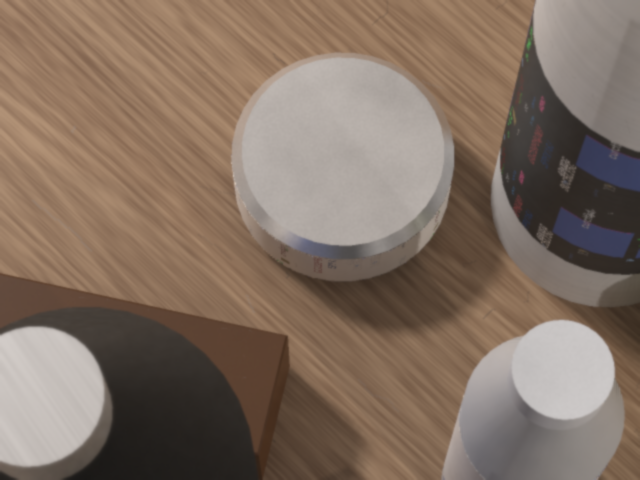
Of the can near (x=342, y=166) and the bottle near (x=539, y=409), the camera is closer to the bottle.
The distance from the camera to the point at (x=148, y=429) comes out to 41.9 cm.
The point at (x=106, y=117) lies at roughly 74.4 cm from the camera.
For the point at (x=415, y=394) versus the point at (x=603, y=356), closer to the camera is the point at (x=603, y=356).
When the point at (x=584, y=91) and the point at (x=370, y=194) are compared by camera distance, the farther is the point at (x=370, y=194).
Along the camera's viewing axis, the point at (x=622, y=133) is 56.5 cm out.
